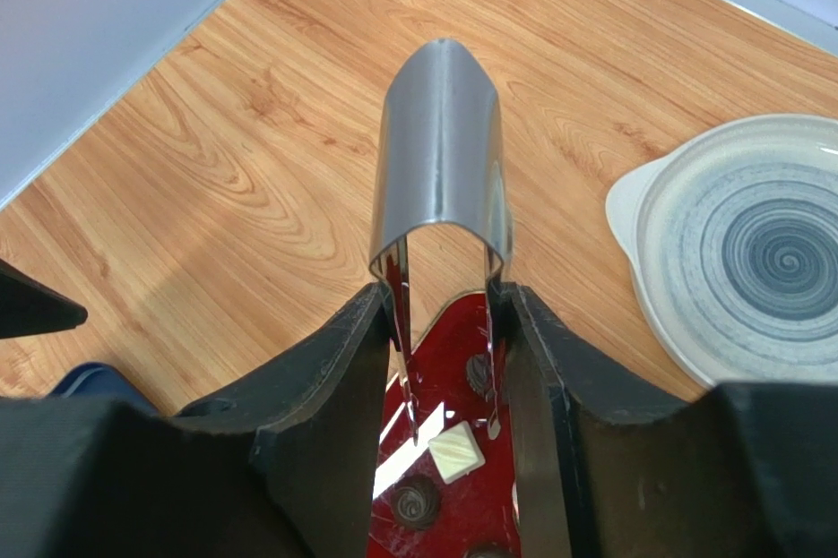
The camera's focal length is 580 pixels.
How far forward of the tool tip is the round pale plate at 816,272, along the tool axis?
=> Around 11.7 cm.
left or right of the jaws: the round pale plate
=> Right.
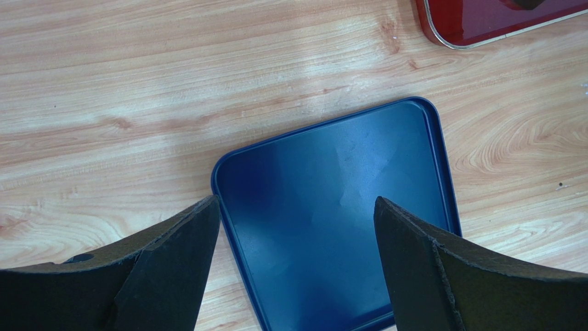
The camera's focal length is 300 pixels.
How far forward of the tool tip is the blue tray at 299,184, along the tool axis?
=> Around 6.1 cm.
left or right of the jaws: the red tray at 462,23
=> Right.
